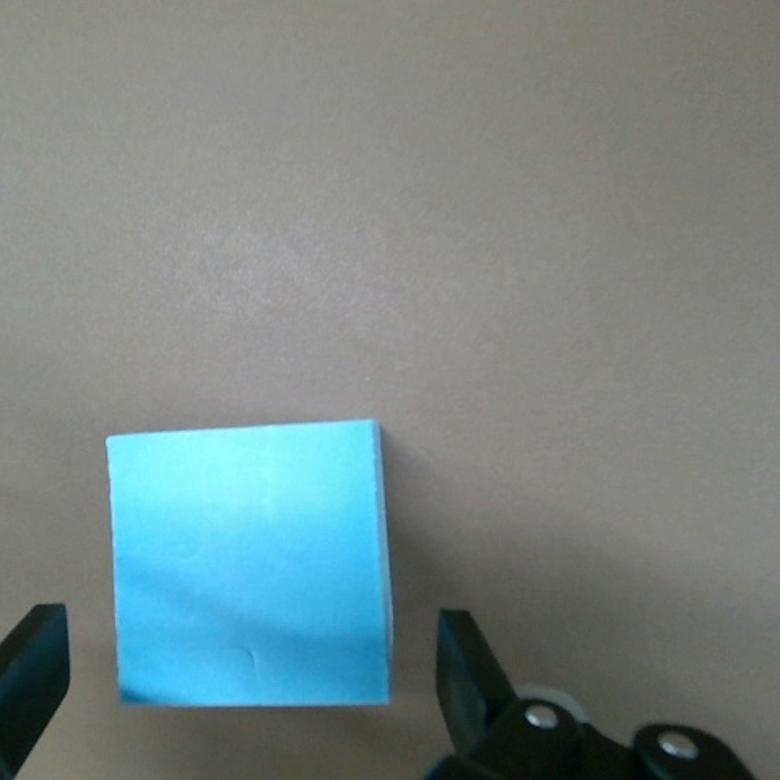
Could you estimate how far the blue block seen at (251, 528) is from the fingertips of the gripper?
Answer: Roughly 4.4 cm
